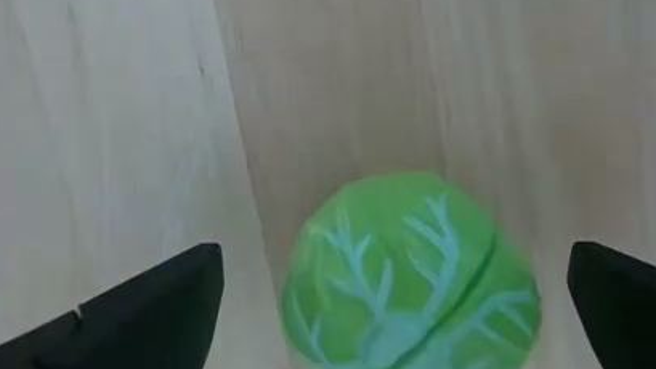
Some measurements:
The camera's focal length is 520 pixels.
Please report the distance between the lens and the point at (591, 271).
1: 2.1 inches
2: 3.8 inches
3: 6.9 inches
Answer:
2
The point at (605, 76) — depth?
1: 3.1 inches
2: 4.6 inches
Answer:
2
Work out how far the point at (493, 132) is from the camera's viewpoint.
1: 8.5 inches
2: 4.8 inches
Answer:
2
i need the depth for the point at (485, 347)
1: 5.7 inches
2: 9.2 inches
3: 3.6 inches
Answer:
3
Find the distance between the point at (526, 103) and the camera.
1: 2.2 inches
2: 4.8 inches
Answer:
2
